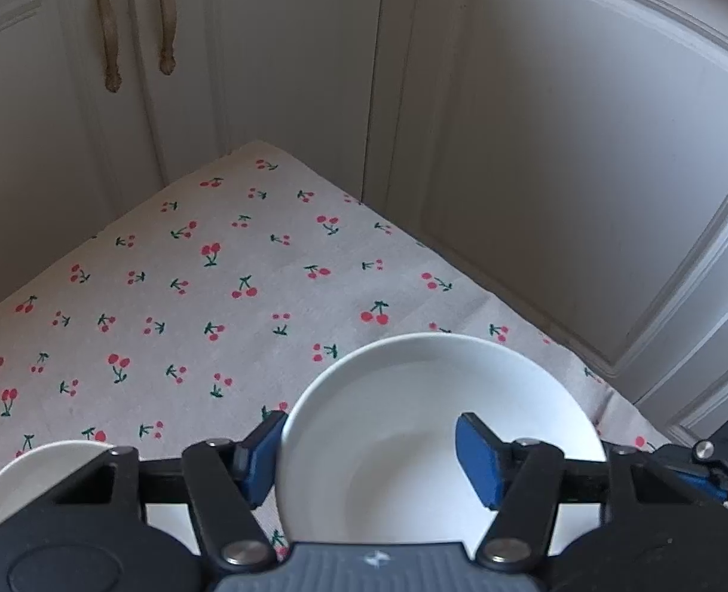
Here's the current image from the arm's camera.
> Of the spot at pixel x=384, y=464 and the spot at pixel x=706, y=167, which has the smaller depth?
The spot at pixel x=384, y=464
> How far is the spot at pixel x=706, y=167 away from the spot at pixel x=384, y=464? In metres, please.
0.500 m
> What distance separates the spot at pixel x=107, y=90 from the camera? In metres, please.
0.376 m
